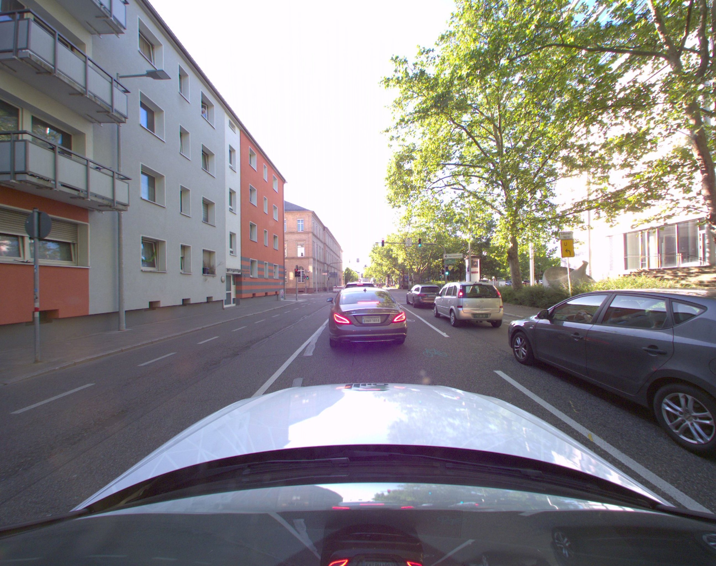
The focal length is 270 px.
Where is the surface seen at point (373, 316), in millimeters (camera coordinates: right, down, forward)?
(233, 752, 5824)

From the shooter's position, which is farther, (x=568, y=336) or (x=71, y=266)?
(x=71, y=266)

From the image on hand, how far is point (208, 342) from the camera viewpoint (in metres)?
7.66

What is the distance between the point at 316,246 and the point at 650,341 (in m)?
44.0

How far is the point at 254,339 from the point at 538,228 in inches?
733

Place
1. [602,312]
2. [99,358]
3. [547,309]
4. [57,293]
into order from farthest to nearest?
[57,293] → [99,358] → [547,309] → [602,312]

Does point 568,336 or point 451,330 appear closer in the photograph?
point 568,336

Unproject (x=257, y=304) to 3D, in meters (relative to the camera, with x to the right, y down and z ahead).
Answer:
(-8.27, 1.75, 21.09)

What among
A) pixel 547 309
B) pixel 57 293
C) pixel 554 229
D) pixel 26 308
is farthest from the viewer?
pixel 554 229

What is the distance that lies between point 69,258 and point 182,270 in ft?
15.4

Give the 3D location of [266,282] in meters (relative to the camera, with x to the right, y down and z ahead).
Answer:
(-8.20, 0.13, 22.72)

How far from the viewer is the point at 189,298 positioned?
12.9m

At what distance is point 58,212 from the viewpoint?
743cm

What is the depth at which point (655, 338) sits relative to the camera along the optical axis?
2.76 meters

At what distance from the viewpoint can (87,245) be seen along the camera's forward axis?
27.1ft

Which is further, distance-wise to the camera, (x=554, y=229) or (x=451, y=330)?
(x=554, y=229)

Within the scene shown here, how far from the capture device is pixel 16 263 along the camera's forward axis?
21.1ft

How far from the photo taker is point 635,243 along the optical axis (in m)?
22.6

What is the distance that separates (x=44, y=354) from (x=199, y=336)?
10.8 ft

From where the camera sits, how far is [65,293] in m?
7.59

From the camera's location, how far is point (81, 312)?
8003 millimetres

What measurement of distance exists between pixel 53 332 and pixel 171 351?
3.95m

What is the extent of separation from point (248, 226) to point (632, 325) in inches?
807
